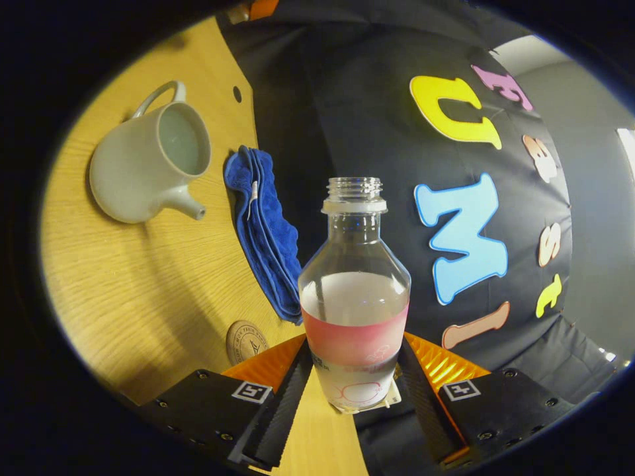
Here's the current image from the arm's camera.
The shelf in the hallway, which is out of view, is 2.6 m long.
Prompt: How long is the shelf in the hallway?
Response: 2.6 m

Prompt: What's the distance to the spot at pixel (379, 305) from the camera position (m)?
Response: 0.084 meters

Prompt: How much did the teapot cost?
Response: I can't tell the teapot's price from the photo.

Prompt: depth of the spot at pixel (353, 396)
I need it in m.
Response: 0.103 meters

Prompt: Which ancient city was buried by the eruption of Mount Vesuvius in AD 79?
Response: Pompeii

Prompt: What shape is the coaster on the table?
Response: It is round.

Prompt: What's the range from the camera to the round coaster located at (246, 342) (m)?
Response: 0.197 meters

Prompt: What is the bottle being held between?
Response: The bottle is between the two jaws of the gripper.

